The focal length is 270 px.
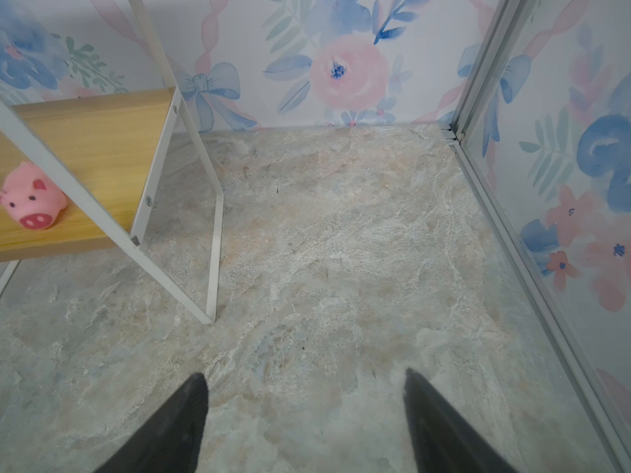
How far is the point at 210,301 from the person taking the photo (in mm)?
327

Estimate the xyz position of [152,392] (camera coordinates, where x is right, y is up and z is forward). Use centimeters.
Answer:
(-17.0, -15.3, 27.2)

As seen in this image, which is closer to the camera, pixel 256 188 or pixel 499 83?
pixel 256 188

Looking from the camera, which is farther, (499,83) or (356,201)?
(499,83)

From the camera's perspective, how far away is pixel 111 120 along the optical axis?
0.260m

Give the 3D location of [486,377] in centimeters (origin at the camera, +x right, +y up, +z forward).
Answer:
(17.4, -13.5, 28.0)

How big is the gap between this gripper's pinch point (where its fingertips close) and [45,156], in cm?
15.7

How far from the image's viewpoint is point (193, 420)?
80 mm

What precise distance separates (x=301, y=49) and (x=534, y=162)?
0.402 metres

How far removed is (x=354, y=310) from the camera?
32.1 centimetres

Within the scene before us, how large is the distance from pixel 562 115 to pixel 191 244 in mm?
524

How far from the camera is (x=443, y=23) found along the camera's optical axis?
17.18 inches

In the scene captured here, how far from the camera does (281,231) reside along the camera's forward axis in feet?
1.270

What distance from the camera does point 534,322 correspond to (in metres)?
0.311

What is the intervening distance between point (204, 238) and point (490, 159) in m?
0.509

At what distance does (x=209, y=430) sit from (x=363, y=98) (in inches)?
21.30

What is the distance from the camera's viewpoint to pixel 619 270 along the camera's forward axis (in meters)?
0.302

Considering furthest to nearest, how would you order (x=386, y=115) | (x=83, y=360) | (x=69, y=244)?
(x=386, y=115), (x=83, y=360), (x=69, y=244)

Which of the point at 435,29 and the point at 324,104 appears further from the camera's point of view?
the point at 324,104

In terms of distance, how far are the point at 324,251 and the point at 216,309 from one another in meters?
0.154

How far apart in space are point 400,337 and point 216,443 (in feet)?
0.690

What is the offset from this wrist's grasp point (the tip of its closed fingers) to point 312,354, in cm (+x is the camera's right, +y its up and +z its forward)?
(0.0, -7.2, 19.9)

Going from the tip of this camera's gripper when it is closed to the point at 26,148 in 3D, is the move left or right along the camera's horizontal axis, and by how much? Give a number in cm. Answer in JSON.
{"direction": "left", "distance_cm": 13.1}

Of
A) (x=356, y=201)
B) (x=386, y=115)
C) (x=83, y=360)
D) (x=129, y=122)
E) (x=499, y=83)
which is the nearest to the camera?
(x=129, y=122)

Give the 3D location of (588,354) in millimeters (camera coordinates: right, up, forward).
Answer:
(326, -132, 332)

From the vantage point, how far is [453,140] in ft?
1.660

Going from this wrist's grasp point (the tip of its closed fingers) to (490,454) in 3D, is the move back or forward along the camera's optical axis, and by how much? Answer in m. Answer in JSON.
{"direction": "back", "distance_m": 0.034}
